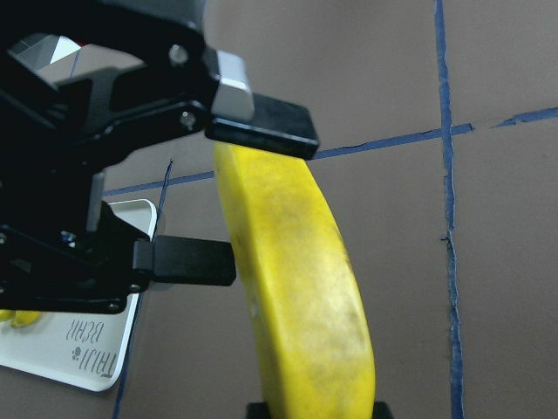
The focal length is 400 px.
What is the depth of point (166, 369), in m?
0.48
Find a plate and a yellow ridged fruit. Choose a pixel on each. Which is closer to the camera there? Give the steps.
Plate: pixel (76, 349), depth ≈ 58.1 cm
Yellow ridged fruit: pixel (302, 294), depth ≈ 13.1 cm
Depths: 13.1 < 58.1
Answer: yellow ridged fruit
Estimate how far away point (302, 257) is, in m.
0.14
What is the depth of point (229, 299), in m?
0.47
